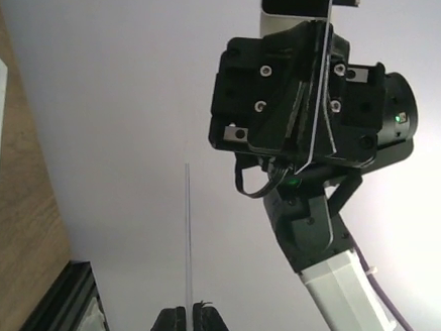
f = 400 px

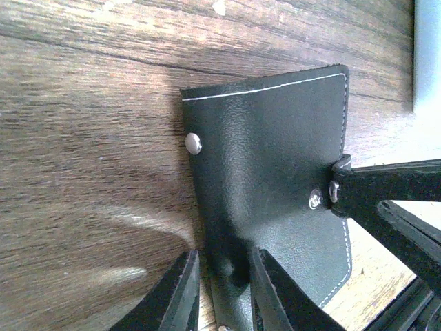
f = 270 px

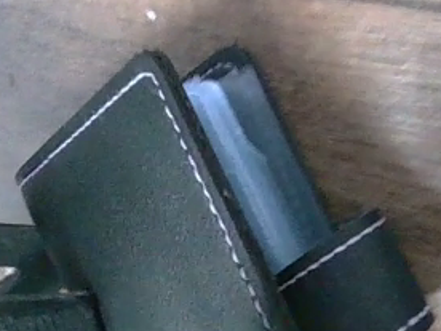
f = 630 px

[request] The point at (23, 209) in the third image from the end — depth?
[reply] approximately 540 mm
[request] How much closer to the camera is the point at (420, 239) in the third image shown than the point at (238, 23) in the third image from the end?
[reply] 551 mm
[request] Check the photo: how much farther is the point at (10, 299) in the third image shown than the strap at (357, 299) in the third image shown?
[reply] approximately 31 mm
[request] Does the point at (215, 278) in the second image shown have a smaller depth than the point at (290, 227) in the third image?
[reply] yep
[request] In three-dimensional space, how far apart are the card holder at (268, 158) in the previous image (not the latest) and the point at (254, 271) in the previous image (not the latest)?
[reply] approximately 38 mm
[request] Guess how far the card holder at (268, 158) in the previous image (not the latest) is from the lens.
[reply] approximately 97 mm
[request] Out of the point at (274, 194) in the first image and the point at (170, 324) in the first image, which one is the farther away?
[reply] the point at (274, 194) in the first image
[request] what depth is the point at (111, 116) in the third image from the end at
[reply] approximately 682 mm
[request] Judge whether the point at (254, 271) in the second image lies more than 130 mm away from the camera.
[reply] nope
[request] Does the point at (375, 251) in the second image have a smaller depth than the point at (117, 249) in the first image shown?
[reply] yep
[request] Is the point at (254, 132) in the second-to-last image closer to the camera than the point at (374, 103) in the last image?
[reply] yep
